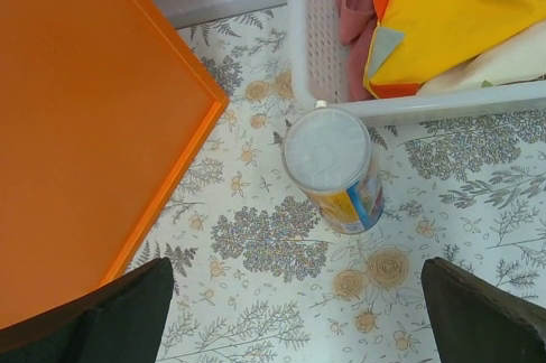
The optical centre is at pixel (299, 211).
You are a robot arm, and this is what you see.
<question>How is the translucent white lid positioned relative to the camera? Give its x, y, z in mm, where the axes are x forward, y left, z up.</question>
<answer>(315, -19, 46)</answer>
